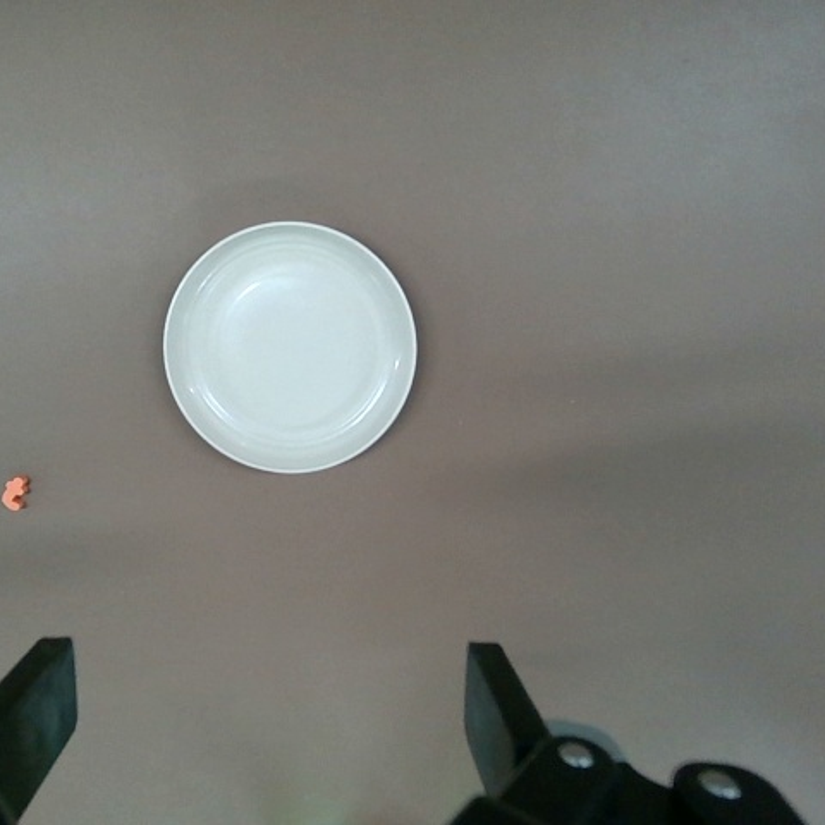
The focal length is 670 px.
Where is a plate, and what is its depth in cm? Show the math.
Position in the image: (287, 330)
Opposite edges: (164, 347), (415, 347)
Apparent span = 415 - 164 = 251 px
Real span ≈ 19.7 cm
Depth = focal length × real span / apparent span = 670 × 19.7 / 251 = 52.6 cm
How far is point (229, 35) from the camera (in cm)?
49.0
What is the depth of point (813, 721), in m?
0.604
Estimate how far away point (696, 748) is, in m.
0.616
